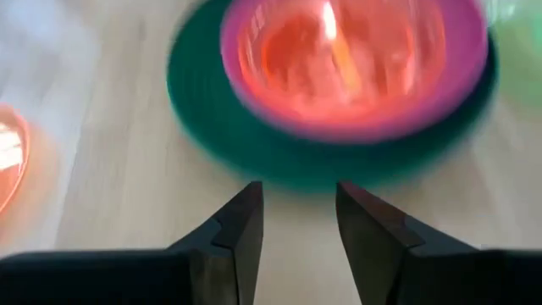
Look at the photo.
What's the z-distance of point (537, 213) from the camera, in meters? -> About 0.194m from the camera.
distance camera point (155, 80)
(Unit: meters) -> The depth is 0.274m.
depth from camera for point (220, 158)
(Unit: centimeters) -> 18.6cm.
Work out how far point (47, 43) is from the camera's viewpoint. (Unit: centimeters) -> Somewhere near 31.0cm.
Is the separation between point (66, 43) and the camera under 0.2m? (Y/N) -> N.
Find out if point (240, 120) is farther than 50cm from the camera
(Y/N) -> N.
